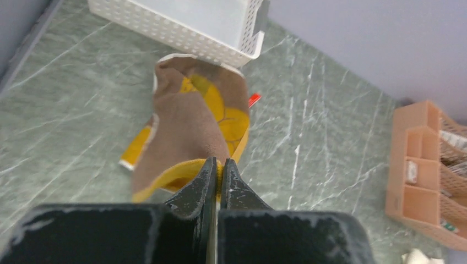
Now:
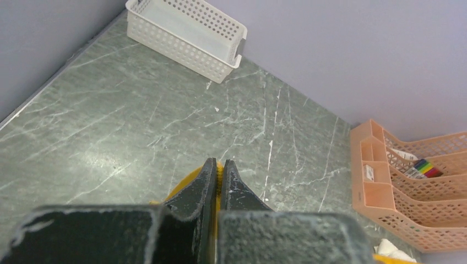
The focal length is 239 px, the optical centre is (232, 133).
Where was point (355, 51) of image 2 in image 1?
[437, 16]
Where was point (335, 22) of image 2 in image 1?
out of view
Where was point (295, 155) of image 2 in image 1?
[325, 160]
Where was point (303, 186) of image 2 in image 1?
[332, 200]
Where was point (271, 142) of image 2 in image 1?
[297, 148]
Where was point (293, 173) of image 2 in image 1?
[322, 185]
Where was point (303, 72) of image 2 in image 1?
[347, 39]
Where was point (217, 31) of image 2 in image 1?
out of view
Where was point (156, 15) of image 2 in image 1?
out of view
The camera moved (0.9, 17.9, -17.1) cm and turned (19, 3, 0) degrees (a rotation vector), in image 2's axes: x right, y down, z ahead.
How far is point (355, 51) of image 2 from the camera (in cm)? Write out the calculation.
In image 1: (437, 16)
Lens distortion: small
Corrected for the turn = (437, 16) rotated by (-19, -3, 0) degrees = (399, 106)
Parallax in y = 106 - 51 = 55 px
Pixels from centre = 106 - 133 = -27 px
Depth = (focal length · move down - pixels from centre · move ahead) / parallax = (239 · 17.9 - (-27) · (-17.1)) / 55 = (4278.1 - 461.7) / 55 = 3816.4 / 55 = 69.4 cm
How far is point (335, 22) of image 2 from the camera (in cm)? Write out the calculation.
In image 1: out of view, so can't triangulate
Estimated depth ≈ 65.3 cm
